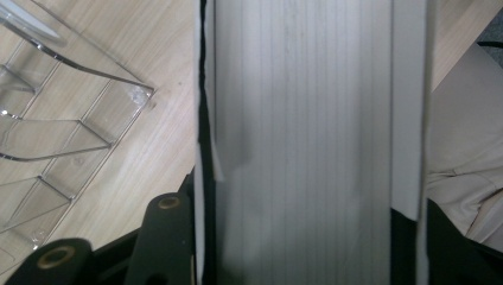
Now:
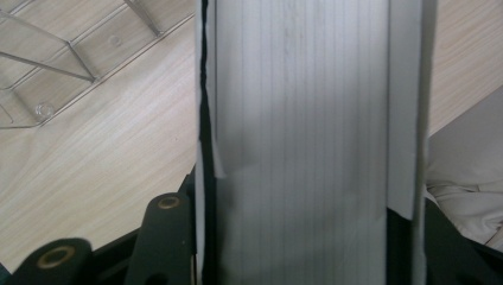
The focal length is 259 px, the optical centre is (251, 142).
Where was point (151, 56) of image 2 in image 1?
[113, 163]
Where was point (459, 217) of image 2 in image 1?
[442, 206]
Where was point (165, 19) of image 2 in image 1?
[114, 128]
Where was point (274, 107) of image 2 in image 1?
moved
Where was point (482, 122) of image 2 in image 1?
[440, 111]
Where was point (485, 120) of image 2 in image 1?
[442, 108]
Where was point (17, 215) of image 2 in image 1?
out of view
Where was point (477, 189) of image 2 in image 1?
[454, 173]
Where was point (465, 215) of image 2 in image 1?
[447, 203]
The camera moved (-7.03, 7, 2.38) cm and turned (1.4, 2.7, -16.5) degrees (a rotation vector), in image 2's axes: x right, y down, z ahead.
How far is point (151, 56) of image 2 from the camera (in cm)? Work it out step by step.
Match in image 1: (113, 163)
Lens distortion: small
With the camera's turn undone = (113, 163) rotated by (-1.4, -2.7, 16.5) degrees = (96, 127)
Shift in y = 127 - 56 = 71 px
Pixels from centre = 127 - 142 = -15 px
Depth = (focal length * move down - pixels from centre * move ahead) / shift = (259 * 7 - (-15) * 2.38) / 71 = (1813 - (-35.7)) / 71 = 1848.7 / 71 = 26.0 cm
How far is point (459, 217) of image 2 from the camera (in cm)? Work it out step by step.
Match in image 1: (442, 206)
Lens distortion: small
With the camera's turn undone = (442, 206) rotated by (-1.4, -2.7, 16.5) degrees = (399, 260)
Shift in x = 399 - 459 = -60 px
Pixels from centre = 399 - 251 = 148 px
Depth = (focal length * move right - pixels from centre * move ahead) / shift = (259 * (-7.03) - 148 * 2.38) / (-60) = (-1820.77 - 352.24) / (-60) = -2173.01 / (-60) = 36.2 cm
